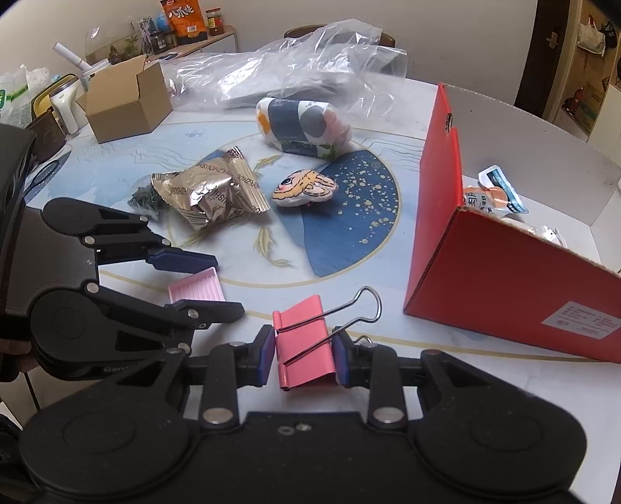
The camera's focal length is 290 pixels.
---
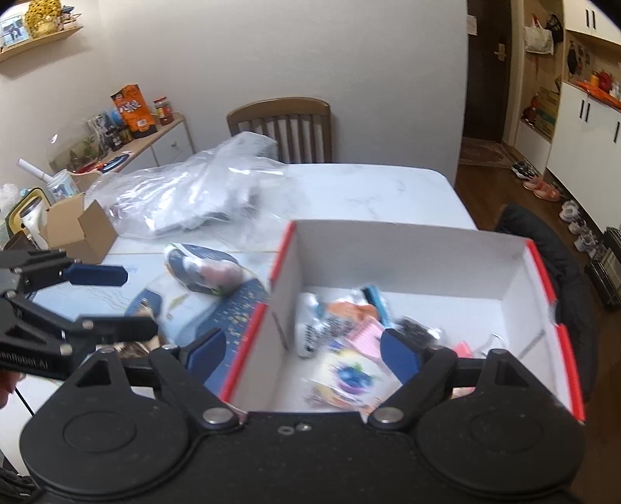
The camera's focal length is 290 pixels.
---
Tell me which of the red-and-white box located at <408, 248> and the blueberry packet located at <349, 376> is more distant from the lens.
red-and-white box
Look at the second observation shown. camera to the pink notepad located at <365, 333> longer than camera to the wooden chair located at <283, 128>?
no
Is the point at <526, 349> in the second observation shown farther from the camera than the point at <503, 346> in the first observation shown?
yes
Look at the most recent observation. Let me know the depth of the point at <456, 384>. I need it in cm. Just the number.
8.0
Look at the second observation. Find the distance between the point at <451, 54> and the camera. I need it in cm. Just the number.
82.6
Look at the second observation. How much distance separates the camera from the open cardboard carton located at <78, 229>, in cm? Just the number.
43.4
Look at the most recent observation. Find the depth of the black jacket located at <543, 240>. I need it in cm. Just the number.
35.2
